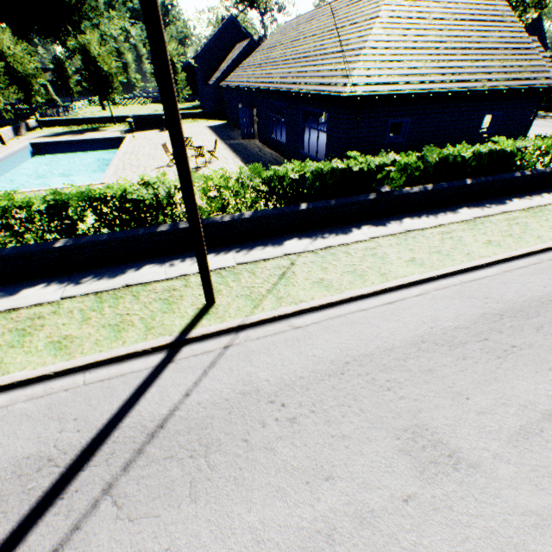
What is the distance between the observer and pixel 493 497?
3.22 metres

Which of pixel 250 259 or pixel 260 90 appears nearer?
pixel 250 259

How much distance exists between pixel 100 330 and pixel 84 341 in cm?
31

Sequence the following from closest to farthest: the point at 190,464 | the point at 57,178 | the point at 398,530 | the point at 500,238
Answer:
the point at 398,530, the point at 190,464, the point at 500,238, the point at 57,178

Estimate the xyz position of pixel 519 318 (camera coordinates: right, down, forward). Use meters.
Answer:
(4.90, 0.86, 5.55)

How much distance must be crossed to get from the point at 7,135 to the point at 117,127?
30.5ft

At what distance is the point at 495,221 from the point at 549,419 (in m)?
7.10

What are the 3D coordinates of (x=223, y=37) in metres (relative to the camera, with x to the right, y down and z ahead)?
(-7.59, -34.67, 40.12)

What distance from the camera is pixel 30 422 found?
13.3 feet

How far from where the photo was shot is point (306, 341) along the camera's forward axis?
17.0ft

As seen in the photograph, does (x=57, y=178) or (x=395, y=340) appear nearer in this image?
(x=395, y=340)

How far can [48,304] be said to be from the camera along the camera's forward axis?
6.00m

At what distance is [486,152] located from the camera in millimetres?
10219

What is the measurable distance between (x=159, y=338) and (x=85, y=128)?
114 feet

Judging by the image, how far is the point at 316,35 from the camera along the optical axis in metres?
15.7

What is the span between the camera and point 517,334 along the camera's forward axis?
5.22 m

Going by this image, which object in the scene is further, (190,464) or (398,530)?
(190,464)

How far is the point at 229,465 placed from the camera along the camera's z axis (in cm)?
354

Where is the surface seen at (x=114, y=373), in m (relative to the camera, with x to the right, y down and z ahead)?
(-2.75, 1.67, 4.70)

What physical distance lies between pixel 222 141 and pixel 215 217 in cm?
1696

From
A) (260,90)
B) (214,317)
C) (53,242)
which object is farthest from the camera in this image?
(260,90)

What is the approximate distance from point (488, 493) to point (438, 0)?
18318 millimetres

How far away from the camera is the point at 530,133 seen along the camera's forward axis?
72.1ft
